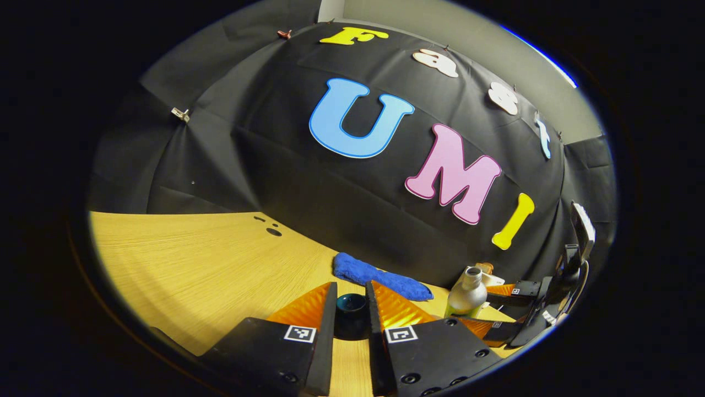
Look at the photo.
quick q: the spot at (435, 208) farther from cam than the teacup lid @ (350, 306)?

Yes.

Distance from camera to the spot at (331, 240) minus distance to the blue cloth @ (380, 277): what is it in centimeters?

18.3 cm.

closest to cam between the spot at (315, 108) and the spot at (323, 319)?

The spot at (323, 319).

which one closer to camera, the spot at (400, 320) or the spot at (390, 300)?

The spot at (400, 320).

Give the depth of the spot at (273, 155) relative to the camera. Give it in centimeters.

61.6 cm.

How far apart, point to point, are the spot at (323, 319) and the blue cloth @ (380, 277) in centimeters?

46.8 cm.

Any idea how far the spot at (400, 320) is from the teacup lid @ (350, 306) in centimeters?

4.8 cm.

Could you tell me how far apart the spot at (435, 208) and the spot at (331, 240) really are in centimeters?

42.7 cm.

